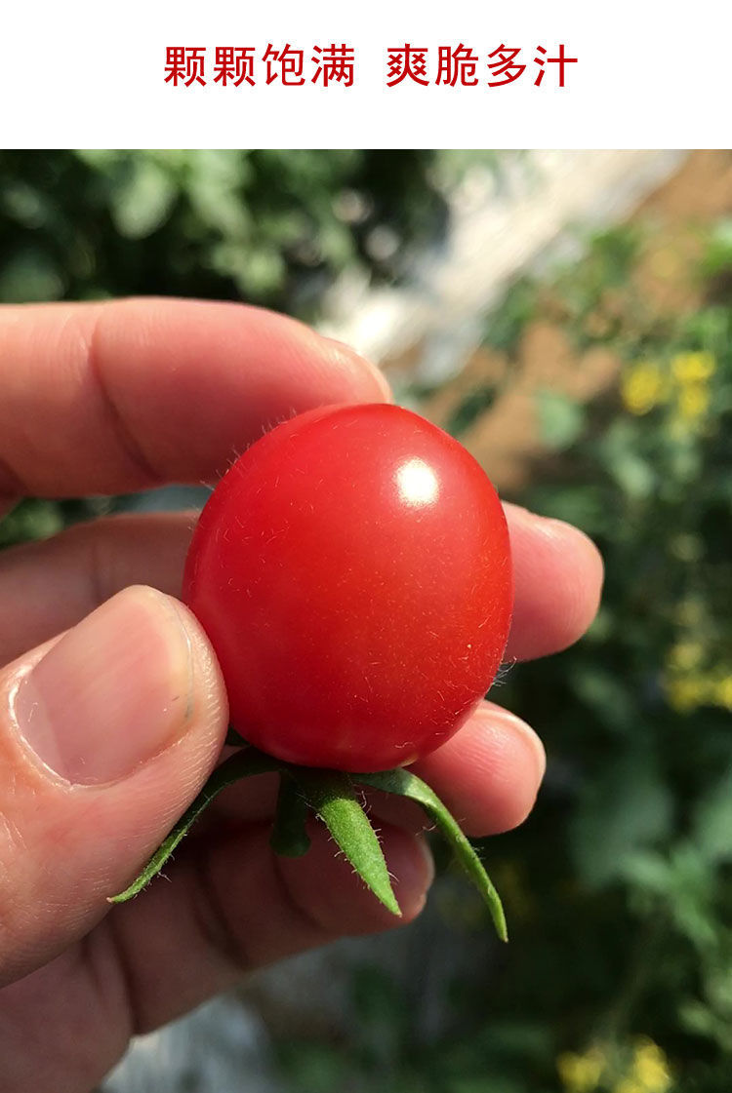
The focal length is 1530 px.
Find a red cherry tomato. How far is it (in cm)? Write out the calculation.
Pixel: (351, 588)
Opposite edges: (348, 768), (358, 408)
Apparent span = sqrt((358 - 348)^2 + (768 - 408)^2) = 360 px
Real span: about 3.2 cm
Depth = focal length * real span / apparent span = 1530 * 3.2 / 360 = 13.6 cm
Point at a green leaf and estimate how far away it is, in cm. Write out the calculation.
Pixel: (445, 828)
Opposite edges: (390, 770), (507, 939)
Apparent span = sqrt((507 - 390)^2 + (939 - 770)^2) = 206 px
Real span: about 1.8 cm
Depth = focal length * real span / apparent span = 1530 * 1.8 / 206 = 13.4 cm
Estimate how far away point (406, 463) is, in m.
0.135
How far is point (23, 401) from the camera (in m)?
0.179
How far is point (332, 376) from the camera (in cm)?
17.0
